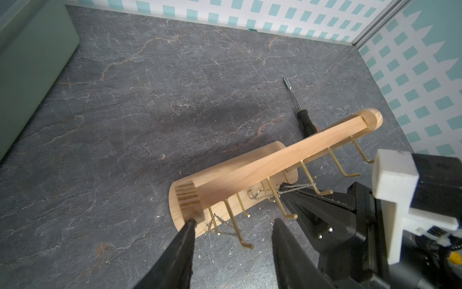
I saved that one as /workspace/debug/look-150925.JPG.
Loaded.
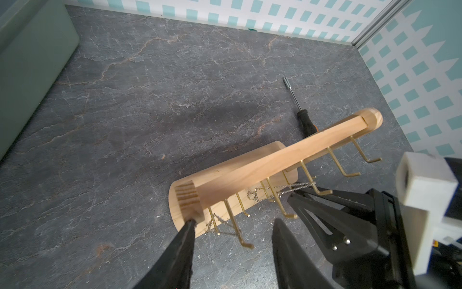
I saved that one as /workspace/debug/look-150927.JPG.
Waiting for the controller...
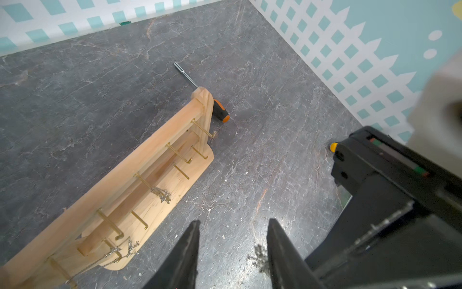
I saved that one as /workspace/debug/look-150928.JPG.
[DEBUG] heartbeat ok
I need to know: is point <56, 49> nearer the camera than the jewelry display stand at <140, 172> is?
No
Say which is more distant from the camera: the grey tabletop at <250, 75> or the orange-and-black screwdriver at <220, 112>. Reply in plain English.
the grey tabletop
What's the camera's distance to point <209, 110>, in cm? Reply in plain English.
Maybe 21 centimeters.
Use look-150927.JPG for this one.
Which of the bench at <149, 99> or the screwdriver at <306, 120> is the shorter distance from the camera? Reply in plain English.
Should be the bench.
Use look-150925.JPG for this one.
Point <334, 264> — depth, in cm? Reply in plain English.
Its depth is about 17 centimeters.
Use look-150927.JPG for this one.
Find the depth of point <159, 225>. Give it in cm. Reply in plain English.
It's about 25 centimeters away.
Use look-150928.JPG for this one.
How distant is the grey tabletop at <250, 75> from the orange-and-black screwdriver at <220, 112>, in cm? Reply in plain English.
It's about 18 centimeters.
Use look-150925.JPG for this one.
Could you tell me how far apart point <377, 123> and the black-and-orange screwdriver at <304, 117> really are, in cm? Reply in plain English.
The distance is about 22 centimeters.
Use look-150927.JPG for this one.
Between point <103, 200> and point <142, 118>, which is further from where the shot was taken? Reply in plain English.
Point <142, 118> sits farther back.
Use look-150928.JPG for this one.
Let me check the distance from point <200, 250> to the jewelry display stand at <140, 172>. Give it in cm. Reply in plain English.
Approximately 21 centimeters.
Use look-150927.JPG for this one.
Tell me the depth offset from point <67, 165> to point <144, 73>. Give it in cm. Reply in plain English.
Point <144, 73> is 9 centimeters farther back.
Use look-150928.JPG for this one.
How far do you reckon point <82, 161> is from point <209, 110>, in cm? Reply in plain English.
Just about 27 centimeters.
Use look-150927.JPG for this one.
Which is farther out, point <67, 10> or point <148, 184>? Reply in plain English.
Point <67, 10> is farther.
